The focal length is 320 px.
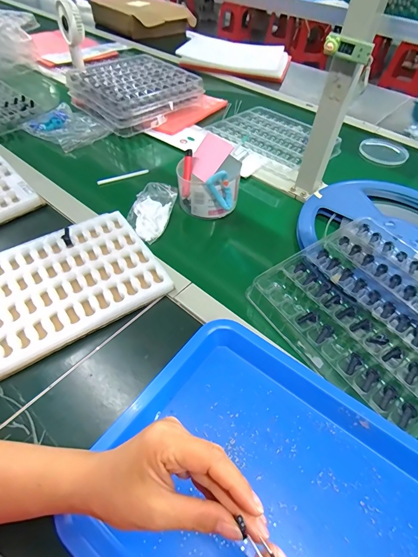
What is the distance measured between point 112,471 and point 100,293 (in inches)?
10.41

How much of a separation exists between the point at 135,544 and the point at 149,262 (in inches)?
12.66

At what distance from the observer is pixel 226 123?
0.76 m

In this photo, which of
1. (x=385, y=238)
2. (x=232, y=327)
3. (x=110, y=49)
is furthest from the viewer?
(x=110, y=49)

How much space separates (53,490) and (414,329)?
43.0cm

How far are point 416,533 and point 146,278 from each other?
403 millimetres

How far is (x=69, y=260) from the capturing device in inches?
18.45

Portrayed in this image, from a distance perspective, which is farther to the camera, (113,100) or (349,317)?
(113,100)

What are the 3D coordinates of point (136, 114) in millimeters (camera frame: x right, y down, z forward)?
(-166, -376, 725)

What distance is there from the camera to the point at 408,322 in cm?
41.5

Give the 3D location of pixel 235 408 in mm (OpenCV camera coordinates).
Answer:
(30, 148, 359)

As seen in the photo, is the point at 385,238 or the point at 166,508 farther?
the point at 385,238

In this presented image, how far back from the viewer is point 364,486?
0.32 metres

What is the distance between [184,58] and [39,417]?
3.684ft

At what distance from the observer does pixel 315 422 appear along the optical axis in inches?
13.85

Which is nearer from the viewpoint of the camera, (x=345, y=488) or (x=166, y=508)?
(x=166, y=508)

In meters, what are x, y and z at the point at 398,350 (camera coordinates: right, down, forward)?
(0.236, 0.089, 0.393)

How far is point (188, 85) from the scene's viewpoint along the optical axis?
2.605 feet

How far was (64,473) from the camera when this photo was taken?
24.1 centimetres

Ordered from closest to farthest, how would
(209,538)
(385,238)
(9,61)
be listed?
(209,538) < (385,238) < (9,61)

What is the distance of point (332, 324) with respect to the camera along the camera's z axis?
1.361ft

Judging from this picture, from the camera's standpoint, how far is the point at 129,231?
0.52 meters

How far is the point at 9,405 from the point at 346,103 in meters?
0.63
